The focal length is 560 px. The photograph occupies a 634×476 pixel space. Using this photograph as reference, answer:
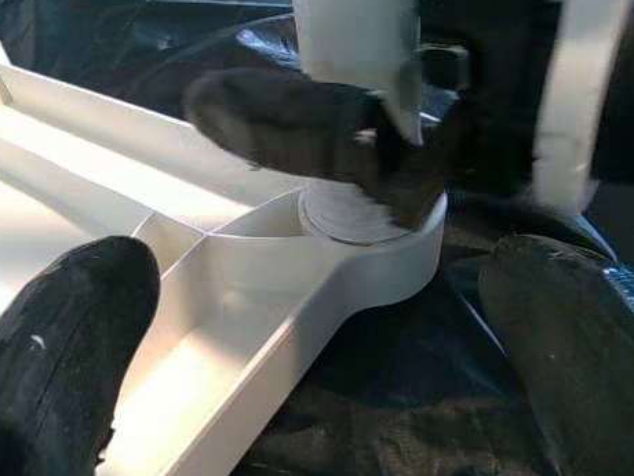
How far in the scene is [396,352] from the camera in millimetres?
189

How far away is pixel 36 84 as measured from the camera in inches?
11.98

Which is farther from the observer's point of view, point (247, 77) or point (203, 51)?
point (203, 51)

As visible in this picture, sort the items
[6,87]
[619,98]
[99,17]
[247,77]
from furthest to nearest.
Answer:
[99,17]
[6,87]
[247,77]
[619,98]

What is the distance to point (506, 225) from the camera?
0.219m

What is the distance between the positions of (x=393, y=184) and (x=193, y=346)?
9.3cm

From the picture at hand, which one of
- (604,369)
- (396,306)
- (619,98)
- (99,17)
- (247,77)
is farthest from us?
(99,17)

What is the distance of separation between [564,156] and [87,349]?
10.3 centimetres

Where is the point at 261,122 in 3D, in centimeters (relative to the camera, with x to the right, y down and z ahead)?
(-1.4, -2.9, 14.1)

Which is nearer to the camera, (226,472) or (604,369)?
(604,369)

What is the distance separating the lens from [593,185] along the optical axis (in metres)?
0.131

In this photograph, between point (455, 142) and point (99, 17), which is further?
point (99, 17)

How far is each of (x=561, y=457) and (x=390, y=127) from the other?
0.270 ft

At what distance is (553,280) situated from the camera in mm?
83

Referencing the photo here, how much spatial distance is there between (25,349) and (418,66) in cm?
12.8

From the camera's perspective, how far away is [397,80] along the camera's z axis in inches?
6.20

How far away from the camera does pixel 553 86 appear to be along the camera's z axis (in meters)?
0.119

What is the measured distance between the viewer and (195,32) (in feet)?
1.203

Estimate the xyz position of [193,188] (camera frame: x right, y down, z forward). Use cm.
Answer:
(-5.7, -2.3, 25.7)

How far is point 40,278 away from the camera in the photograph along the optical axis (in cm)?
7.5

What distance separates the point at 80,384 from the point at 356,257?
12.4 centimetres

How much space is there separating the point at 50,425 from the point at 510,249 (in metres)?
0.072

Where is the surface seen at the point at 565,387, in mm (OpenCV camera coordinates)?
(34, 20, 80)
